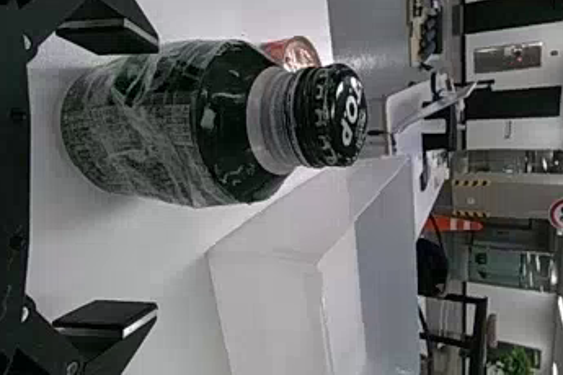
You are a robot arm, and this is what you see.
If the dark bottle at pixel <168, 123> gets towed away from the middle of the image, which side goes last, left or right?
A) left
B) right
B
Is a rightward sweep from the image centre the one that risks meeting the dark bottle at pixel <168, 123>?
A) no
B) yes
A
